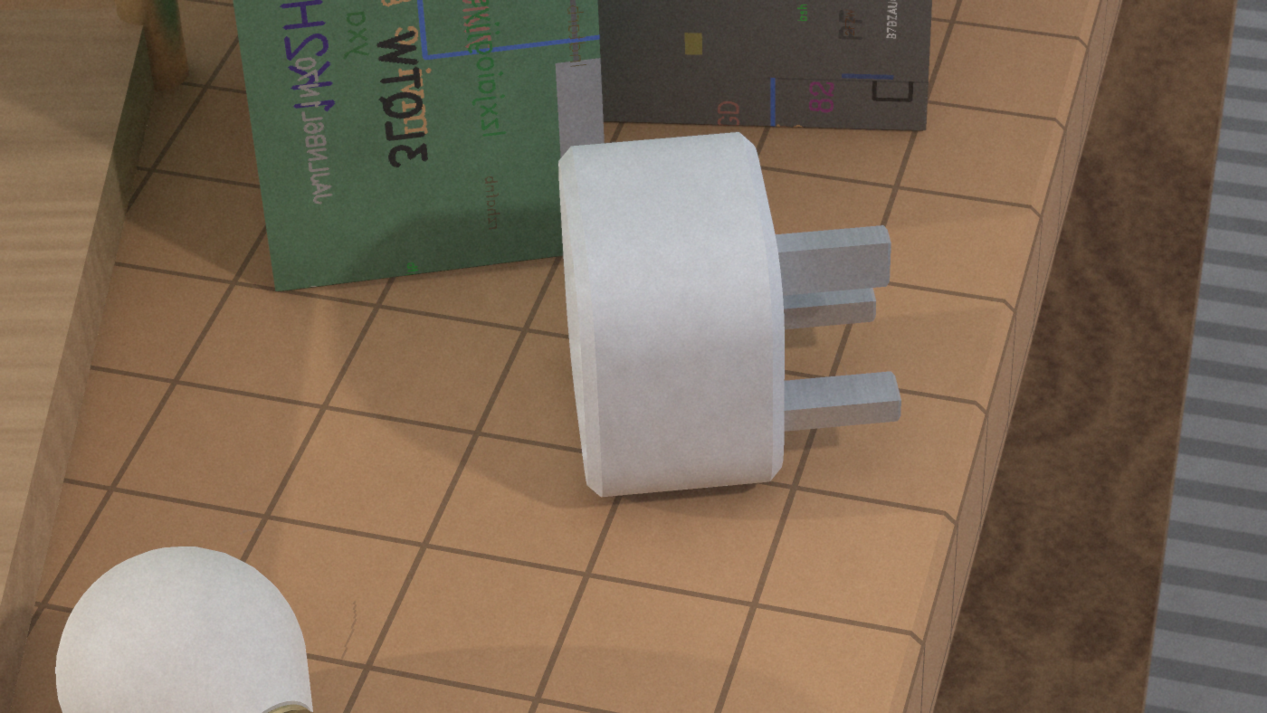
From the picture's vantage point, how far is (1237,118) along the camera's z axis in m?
1.857

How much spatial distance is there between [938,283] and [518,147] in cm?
6.9

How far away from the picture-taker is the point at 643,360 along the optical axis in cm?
39.0

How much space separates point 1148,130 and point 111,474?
507 millimetres

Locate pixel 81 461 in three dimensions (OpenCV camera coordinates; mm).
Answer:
(-82, 15, 425)

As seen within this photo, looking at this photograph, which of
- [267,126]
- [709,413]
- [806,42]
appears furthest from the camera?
[806,42]

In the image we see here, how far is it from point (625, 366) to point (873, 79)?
0.103m

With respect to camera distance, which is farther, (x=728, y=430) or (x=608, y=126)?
(x=608, y=126)

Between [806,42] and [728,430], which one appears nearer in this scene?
[728,430]

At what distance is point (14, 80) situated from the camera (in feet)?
1.556

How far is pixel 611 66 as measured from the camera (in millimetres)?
476

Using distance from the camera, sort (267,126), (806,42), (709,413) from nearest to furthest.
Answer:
(709,413), (267,126), (806,42)

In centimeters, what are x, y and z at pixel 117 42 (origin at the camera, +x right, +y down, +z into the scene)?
(-8.6, -5.3, 48.1)

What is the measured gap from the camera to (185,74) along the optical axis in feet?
1.627

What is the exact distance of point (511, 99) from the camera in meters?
0.435

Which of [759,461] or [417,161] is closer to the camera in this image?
[759,461]

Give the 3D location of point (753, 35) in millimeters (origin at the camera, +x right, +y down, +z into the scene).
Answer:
(20, -52, 469)

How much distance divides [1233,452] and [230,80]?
120.3 centimetres

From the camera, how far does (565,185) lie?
1.317 ft

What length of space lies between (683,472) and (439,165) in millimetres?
69

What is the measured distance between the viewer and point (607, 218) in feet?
1.290

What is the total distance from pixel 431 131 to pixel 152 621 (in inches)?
4.25

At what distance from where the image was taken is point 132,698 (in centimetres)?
35.6
